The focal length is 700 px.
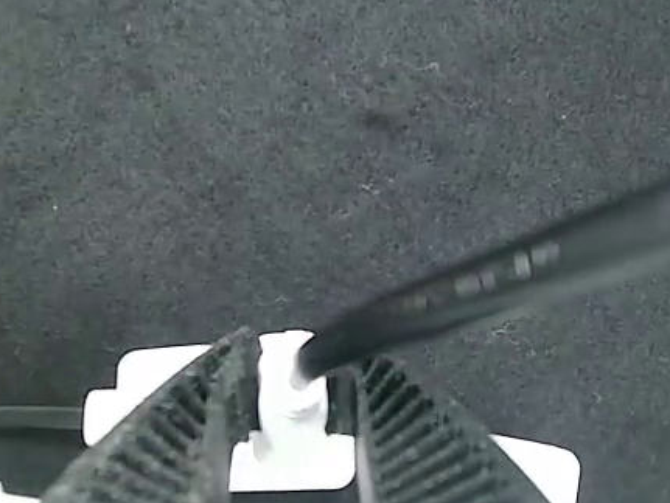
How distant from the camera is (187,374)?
115 mm

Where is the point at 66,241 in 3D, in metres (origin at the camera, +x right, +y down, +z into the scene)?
(-0.063, -0.002, 0.166)

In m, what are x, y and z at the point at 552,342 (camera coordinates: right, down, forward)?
(0.055, 0.023, 0.178)

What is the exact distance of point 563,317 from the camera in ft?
0.590

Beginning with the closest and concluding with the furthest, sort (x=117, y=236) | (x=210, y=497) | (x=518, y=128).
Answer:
(x=210, y=497) → (x=117, y=236) → (x=518, y=128)

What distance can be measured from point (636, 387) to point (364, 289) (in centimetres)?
7.4

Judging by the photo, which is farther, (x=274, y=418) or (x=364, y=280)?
(x=364, y=280)

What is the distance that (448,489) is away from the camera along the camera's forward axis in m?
0.091

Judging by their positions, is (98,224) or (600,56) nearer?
(98,224)

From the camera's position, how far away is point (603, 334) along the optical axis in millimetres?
181

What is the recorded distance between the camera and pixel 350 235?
176mm

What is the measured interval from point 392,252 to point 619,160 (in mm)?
69

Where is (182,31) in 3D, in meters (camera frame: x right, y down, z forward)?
(-0.039, -0.056, 0.181)

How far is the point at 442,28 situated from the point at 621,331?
93 mm

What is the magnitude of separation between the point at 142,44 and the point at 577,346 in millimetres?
134

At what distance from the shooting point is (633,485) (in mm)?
173

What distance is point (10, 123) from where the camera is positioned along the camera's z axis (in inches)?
6.71

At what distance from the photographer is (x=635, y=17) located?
7.98 inches

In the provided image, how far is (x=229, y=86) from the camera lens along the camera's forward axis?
7.08 inches

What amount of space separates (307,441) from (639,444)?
3.76 inches

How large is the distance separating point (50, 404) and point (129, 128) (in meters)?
0.068

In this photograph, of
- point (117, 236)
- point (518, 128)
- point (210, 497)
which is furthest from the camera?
point (518, 128)
